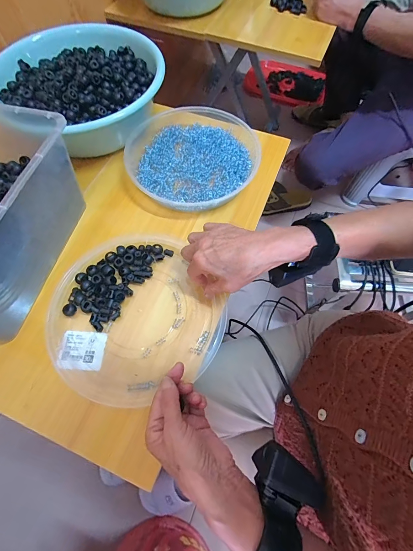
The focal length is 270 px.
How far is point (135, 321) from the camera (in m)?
0.37
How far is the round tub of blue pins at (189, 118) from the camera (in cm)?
48.5
